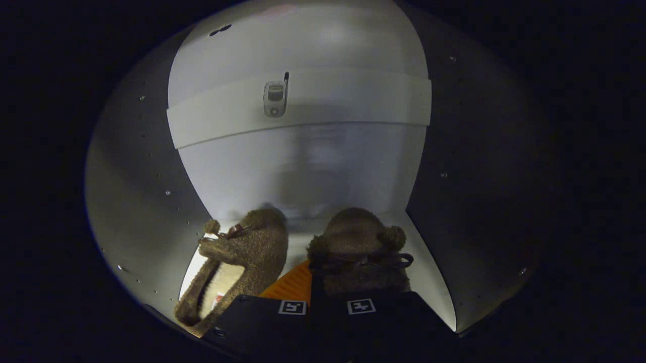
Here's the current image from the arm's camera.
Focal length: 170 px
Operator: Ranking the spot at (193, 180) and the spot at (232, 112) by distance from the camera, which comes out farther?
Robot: The spot at (193, 180)
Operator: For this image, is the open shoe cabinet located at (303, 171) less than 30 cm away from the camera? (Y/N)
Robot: Y
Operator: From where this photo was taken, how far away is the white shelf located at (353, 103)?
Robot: 14.7 cm
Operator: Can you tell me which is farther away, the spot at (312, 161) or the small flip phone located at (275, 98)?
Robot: The spot at (312, 161)
